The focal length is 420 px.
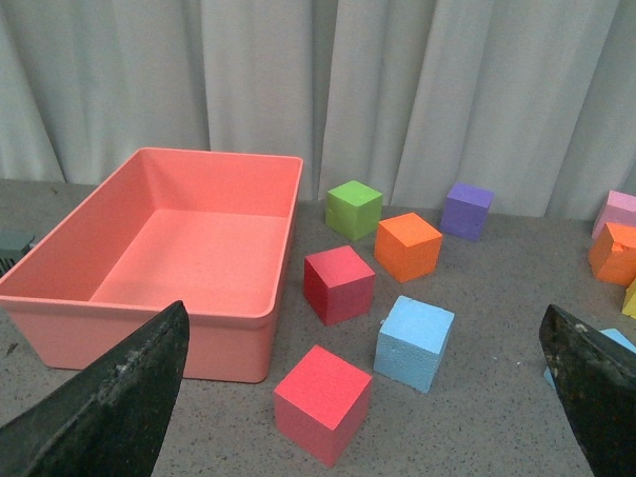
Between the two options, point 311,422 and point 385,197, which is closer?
point 311,422

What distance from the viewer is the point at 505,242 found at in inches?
25.37

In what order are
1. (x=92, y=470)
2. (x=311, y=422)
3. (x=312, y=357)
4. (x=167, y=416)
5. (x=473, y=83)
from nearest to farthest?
1. (x=92, y=470)
2. (x=167, y=416)
3. (x=311, y=422)
4. (x=312, y=357)
5. (x=473, y=83)

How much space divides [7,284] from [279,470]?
11.11 inches

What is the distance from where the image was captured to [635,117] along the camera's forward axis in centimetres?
61.2

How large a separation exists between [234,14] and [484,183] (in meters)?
0.46

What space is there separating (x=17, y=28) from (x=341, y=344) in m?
0.65

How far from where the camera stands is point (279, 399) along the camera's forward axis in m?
0.34

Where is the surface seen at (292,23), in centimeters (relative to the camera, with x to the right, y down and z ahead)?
(-3.5, -29.4, 57.4)

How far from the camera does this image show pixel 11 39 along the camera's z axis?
615 millimetres

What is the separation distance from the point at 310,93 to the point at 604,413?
60.9 cm

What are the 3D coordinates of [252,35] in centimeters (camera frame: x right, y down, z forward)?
(-9.2, -28.6, 59.0)

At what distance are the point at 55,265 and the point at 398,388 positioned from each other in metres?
0.37

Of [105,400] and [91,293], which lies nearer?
[105,400]

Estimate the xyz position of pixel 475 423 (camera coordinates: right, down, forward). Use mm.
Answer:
(145, 171, 383)

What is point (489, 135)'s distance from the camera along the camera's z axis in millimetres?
650

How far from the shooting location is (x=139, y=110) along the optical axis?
2.128ft

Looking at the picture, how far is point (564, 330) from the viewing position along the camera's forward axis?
9.0 centimetres

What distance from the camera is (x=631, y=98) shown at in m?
0.60

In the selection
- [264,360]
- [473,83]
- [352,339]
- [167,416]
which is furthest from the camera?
[473,83]

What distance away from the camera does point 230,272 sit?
0.55 m

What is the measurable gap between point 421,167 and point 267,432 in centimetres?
46.7

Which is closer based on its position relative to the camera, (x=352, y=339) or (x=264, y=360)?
(x=264, y=360)
